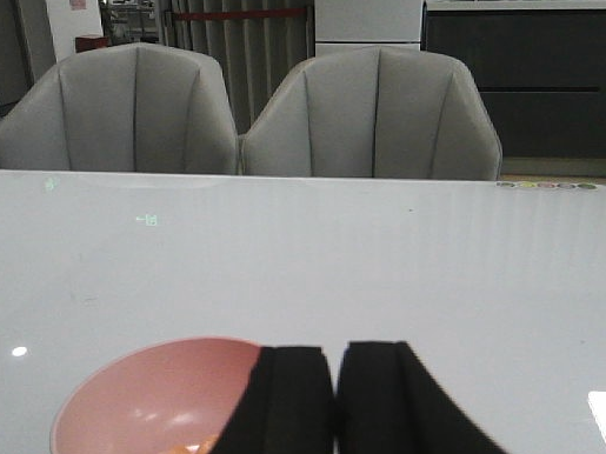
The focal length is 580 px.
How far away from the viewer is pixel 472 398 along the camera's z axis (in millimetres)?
408

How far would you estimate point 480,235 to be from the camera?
2.208 ft

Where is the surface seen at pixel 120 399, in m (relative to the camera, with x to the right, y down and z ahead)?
(-0.111, 0.105, 0.359)

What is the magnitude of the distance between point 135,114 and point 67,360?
85.5 cm

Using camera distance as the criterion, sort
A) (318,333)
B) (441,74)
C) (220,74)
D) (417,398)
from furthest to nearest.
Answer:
(220,74), (441,74), (318,333), (417,398)

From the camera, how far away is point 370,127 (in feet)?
3.81

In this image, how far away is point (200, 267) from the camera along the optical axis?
2.016ft

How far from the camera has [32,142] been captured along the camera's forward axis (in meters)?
1.17

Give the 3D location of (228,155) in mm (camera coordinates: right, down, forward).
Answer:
(-139, -134, 1094)

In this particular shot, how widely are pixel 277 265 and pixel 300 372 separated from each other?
51.0 centimetres

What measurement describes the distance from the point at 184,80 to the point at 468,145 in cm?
57.6

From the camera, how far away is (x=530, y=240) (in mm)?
660

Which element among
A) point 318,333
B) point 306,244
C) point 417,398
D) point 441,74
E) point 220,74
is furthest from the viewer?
point 220,74

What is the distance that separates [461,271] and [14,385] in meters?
0.41

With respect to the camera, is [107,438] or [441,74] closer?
[107,438]

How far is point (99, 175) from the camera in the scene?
0.93 metres

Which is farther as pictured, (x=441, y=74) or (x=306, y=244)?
(x=441, y=74)

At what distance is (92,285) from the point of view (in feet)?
1.91

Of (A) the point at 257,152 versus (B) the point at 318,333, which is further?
(A) the point at 257,152

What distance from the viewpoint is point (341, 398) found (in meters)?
0.10

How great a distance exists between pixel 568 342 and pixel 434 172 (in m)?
0.65

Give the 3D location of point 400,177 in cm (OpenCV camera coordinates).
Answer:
(19.3, -9.9, 113.8)

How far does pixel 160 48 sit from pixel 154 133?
0.599 feet
